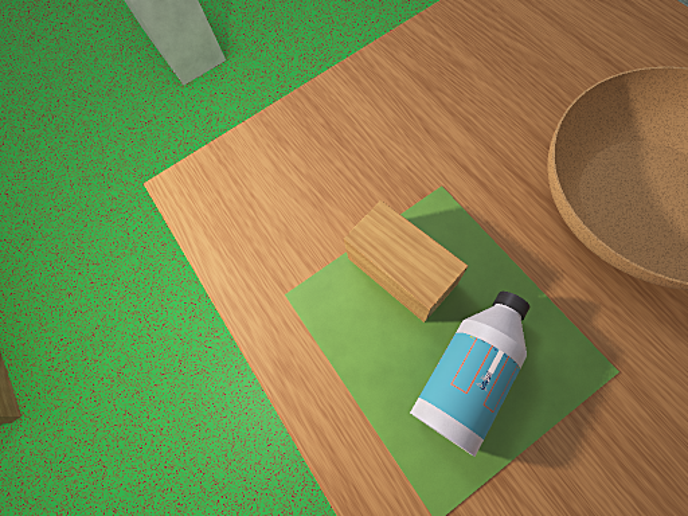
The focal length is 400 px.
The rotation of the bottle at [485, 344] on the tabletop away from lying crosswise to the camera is 56 degrees.
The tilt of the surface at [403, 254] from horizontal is 0 degrees.
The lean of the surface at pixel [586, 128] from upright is 52 degrees.
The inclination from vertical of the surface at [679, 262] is 64 degrees.
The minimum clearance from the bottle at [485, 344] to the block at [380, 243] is 27 mm.
